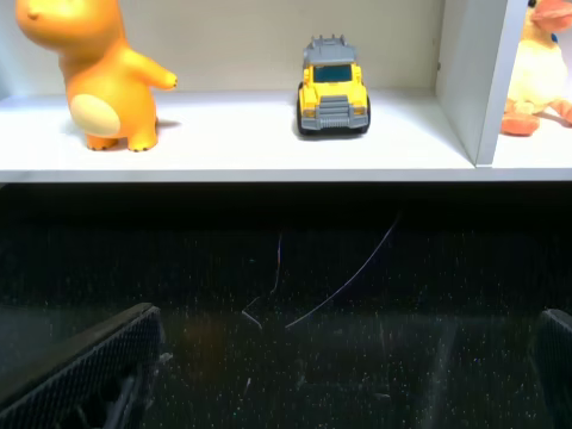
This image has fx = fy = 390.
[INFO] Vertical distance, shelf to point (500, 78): 6.1 cm
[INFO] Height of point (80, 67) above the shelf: 7.1 cm
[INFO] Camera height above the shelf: 14.1 cm
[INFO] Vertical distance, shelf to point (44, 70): 2.9 cm
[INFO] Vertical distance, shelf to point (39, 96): 0.0 cm
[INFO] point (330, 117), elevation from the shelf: 2.0 cm
